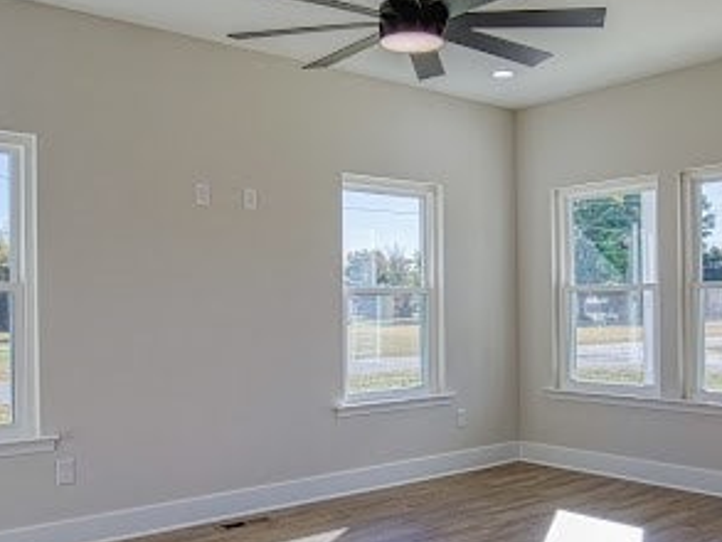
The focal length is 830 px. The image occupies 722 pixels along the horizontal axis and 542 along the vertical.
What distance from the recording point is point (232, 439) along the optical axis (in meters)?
5.00

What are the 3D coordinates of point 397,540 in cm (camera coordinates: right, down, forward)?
(20, 146, 441)

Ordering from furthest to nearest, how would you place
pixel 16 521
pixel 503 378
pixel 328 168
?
1. pixel 503 378
2. pixel 328 168
3. pixel 16 521

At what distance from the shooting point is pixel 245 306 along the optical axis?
201 inches

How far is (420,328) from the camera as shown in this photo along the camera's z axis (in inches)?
240

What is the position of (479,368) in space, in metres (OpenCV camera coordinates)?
(0.92, 0.76, 6.37)

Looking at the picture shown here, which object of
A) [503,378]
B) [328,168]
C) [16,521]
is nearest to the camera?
[16,521]

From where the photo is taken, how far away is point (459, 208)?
20.7 ft

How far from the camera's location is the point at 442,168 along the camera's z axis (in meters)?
6.19

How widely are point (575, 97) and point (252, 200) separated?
2.66 meters

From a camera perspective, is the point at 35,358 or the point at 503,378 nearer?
the point at 35,358

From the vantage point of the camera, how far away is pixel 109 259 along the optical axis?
4582 mm

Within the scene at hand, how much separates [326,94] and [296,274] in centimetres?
121

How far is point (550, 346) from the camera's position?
6.41 m

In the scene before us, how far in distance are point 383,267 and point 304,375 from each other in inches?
40.7

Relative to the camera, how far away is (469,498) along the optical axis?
532cm

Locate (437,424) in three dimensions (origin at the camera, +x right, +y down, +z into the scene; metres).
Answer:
(0.56, 1.14, 6.05)

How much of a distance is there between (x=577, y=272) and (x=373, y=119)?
2.00m

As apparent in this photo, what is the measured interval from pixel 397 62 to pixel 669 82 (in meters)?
1.86

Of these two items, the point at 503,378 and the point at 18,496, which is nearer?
the point at 18,496

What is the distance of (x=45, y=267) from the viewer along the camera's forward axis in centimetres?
438

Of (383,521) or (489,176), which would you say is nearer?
(383,521)

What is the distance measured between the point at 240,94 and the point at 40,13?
119 cm
